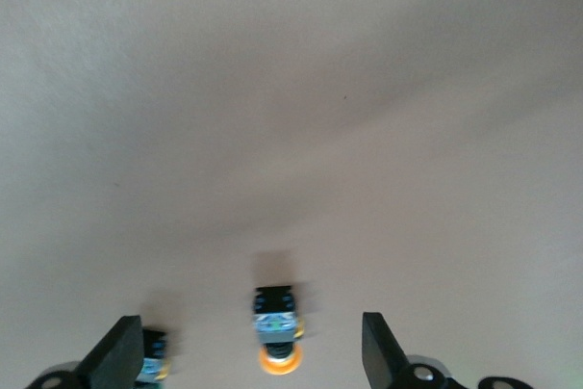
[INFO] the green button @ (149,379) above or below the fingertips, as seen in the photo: below
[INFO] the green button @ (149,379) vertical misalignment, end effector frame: down: 14 cm
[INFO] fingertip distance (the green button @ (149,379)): 25 cm
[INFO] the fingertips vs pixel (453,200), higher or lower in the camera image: lower
